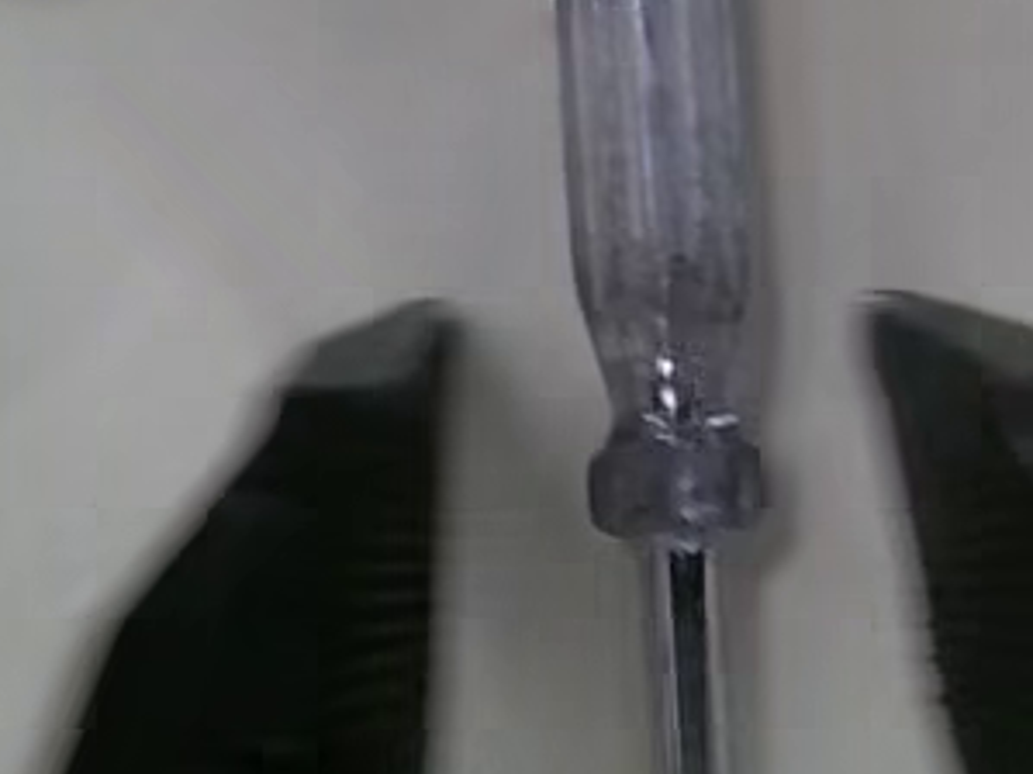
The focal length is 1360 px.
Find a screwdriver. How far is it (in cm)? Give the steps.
Position in the image: (658, 136)
Opposite edges: (589, 326), (748, 314)
Size in pixels = √((748 − 589)² + (326 − 314)²) = 159 px
Real size ≈ 1.1 cm
Depth = focal length × real size / size in pixels = 1360 × 1.1 / 159 = 9.4 cm
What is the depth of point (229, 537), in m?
0.07
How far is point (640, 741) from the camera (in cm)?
9.6
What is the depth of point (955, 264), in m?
0.10
